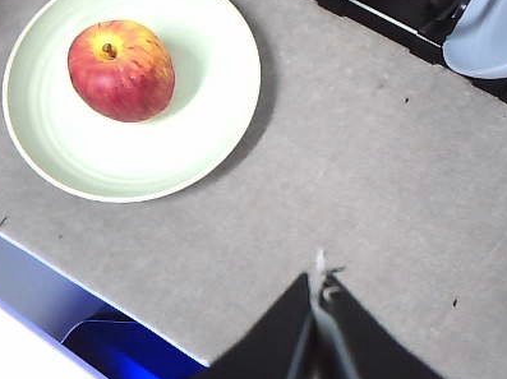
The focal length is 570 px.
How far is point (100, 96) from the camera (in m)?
0.404
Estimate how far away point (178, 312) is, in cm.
42.2
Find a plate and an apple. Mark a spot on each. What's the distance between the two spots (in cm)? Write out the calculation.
Plate: pixel (204, 75), depth ≈ 46.8 cm
Apple: pixel (120, 68), depth ≈ 40.0 cm
Gap across the image ≈ 4.5 cm
Depth gap = 46.8 − 40.0 = 6.8 cm
Distance = √(gap across the image² + depth gap²) = √(4.5² + 6.8²) = 8.2 cm
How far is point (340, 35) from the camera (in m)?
0.487
